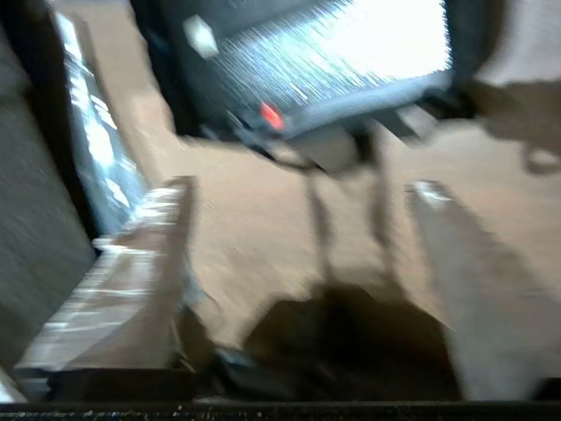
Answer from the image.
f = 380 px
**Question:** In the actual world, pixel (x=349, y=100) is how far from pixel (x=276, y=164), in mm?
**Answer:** 253

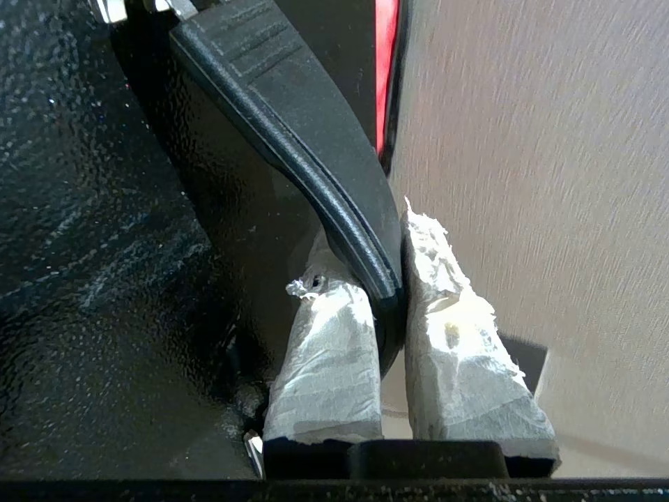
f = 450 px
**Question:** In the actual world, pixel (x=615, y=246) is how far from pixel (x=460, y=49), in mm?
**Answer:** 158

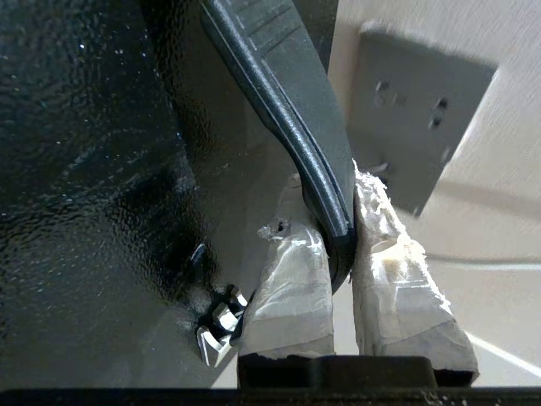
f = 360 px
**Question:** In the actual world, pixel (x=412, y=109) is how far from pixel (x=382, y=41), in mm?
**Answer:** 55

